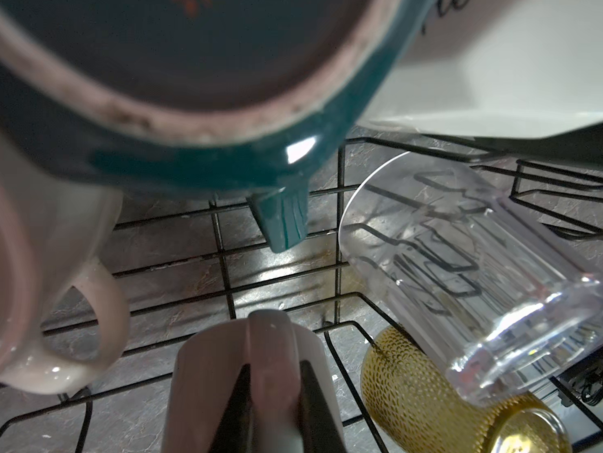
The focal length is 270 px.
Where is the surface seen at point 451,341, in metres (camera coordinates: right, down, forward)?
(0.057, 0.041, 0.113)

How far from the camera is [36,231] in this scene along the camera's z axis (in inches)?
2.32

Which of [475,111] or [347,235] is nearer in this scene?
[475,111]

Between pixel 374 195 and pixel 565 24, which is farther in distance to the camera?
pixel 374 195

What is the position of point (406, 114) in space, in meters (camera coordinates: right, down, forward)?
(0.038, -0.039, 0.105)

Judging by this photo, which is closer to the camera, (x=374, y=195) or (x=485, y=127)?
(x=485, y=127)

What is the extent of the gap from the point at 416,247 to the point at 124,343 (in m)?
0.14

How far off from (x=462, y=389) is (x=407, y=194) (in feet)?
0.26

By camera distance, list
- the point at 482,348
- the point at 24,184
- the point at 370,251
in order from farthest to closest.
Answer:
1. the point at 370,251
2. the point at 482,348
3. the point at 24,184

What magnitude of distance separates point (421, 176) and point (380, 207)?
0.076ft

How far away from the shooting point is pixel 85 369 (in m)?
0.09

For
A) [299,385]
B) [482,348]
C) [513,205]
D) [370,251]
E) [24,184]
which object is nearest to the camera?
[24,184]

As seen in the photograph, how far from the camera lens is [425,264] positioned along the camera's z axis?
0.412 feet

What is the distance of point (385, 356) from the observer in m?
0.18

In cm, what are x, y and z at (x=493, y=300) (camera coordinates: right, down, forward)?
(6.7, 2.4, 10.5)

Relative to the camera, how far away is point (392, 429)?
0.17 m

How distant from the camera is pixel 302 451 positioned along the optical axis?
0.06 m

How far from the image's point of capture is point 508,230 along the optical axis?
0.380ft

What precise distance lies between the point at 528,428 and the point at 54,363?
7.45 inches

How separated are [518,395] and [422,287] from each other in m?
0.06

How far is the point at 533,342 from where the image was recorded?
3.94 inches

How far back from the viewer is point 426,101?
0.09 meters

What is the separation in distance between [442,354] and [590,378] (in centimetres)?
49.8
